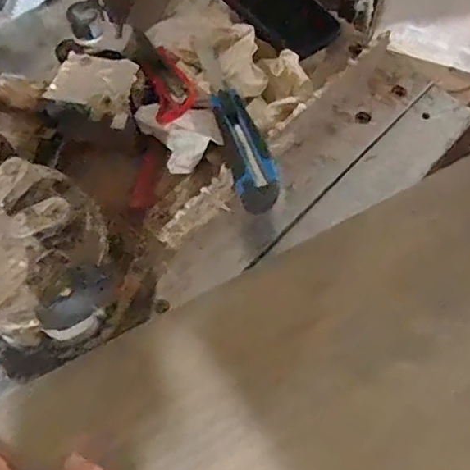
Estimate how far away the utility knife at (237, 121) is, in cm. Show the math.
Edges: (207, 45), (257, 214)
Physical span across the view ≈ 17.6 cm
Span in the image = √((257 − 207)² + (214 − 45)²) = 176 px
Focal length ≈ 540 px
Depth = focal length × physical span / span in the image = 540 × 17.6 / 176 = 54.0 cm
